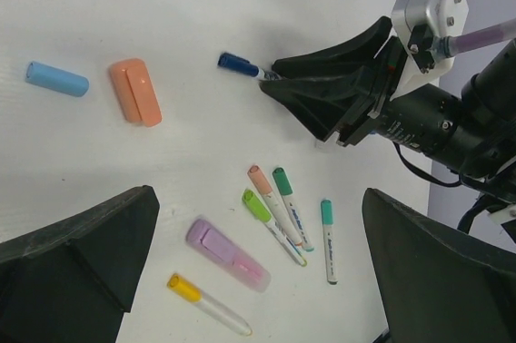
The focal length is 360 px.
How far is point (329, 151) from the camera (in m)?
0.45
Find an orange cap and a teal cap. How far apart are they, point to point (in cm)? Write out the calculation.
Orange cap: pixel (256, 174), depth: about 34.1 cm
Teal cap: pixel (280, 178), depth: about 37.0 cm
Gap across the image: about 2.4 cm
Depth gap = 37.0 - 34.1 = 2.9 cm
Distance = sqrt(gap across the image^2 + depth gap^2) = sqrt(2.4^2 + 2.9^2) = 3.8 cm
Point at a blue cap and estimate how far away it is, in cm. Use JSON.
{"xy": [45, 76], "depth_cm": 19.8}
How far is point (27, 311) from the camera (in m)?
0.07
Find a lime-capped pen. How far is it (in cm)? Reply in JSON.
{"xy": [252, 200], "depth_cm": 33.8}
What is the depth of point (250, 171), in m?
0.34
